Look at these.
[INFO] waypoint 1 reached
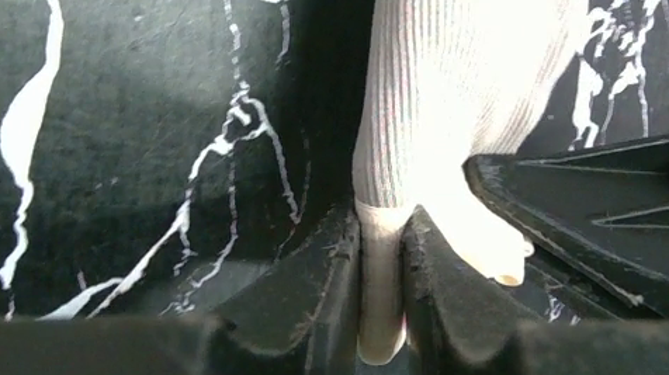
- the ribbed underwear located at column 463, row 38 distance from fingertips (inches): 1.9
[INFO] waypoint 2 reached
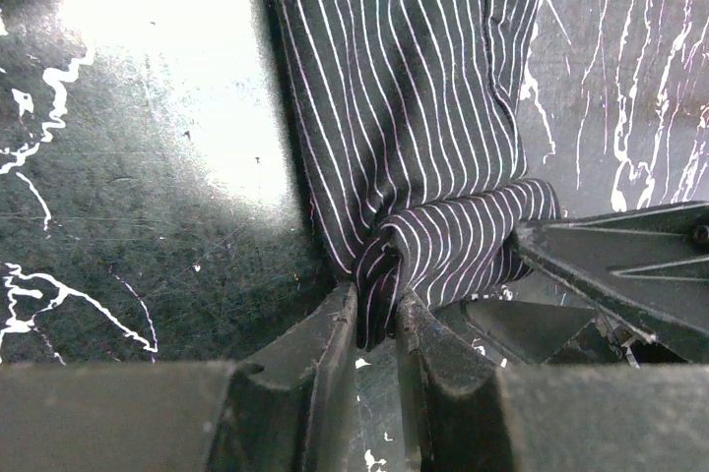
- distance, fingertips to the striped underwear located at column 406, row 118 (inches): 2.4
